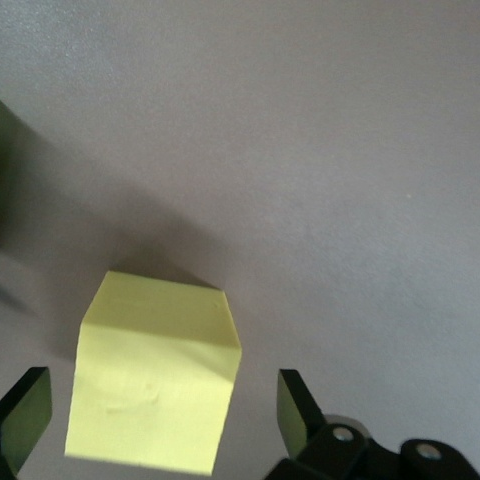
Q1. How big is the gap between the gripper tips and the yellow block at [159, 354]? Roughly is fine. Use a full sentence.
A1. Right now, the yellow block at [159, 354] is 3 cm from the gripper tips.

